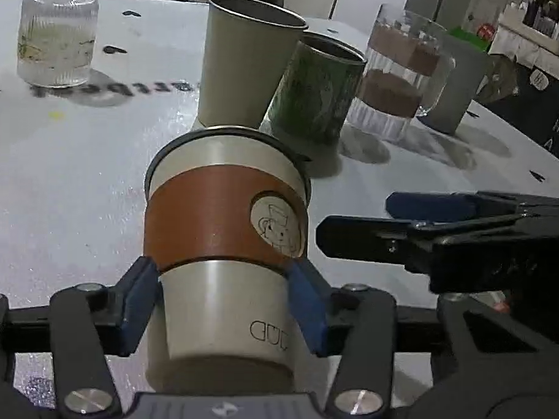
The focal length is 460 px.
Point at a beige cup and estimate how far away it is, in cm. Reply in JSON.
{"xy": [253, 36], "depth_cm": 32.0}
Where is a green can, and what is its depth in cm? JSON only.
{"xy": [324, 72], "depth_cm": 37.3}
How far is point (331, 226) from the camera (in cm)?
19.4
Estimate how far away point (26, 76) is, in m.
0.37
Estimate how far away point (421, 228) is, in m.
0.17
